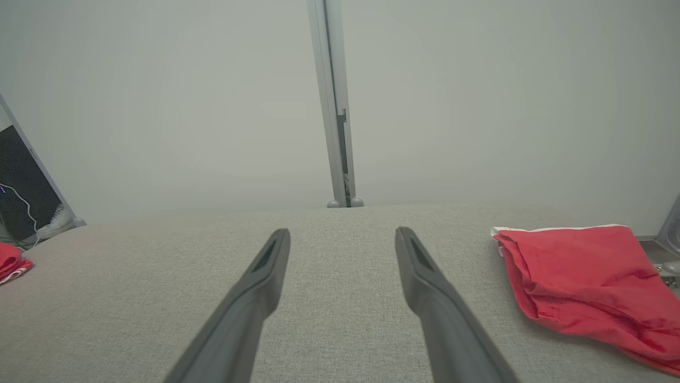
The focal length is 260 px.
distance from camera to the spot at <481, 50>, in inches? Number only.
23.2
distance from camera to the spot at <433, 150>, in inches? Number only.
28.0
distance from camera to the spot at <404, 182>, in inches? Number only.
30.1
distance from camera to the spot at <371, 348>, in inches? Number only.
9.3
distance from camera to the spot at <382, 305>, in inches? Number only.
10.8
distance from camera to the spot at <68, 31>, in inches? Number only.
25.0
